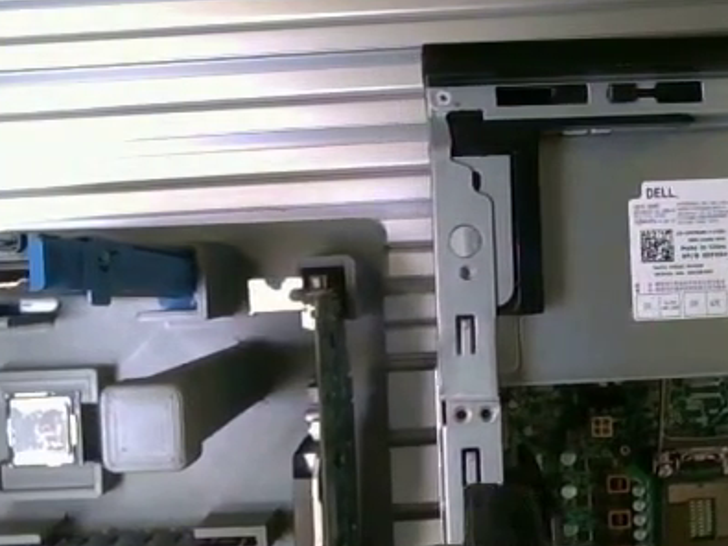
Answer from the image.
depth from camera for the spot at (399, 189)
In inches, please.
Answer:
15.0 in
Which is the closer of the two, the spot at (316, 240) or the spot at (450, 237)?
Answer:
the spot at (450, 237)
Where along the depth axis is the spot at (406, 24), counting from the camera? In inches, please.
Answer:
14.9 in
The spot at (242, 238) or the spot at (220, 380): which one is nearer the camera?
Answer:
the spot at (220, 380)
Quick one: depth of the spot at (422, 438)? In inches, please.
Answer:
14.9 in
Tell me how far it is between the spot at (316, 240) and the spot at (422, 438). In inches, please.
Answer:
4.6 in
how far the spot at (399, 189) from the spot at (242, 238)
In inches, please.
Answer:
3.3 in
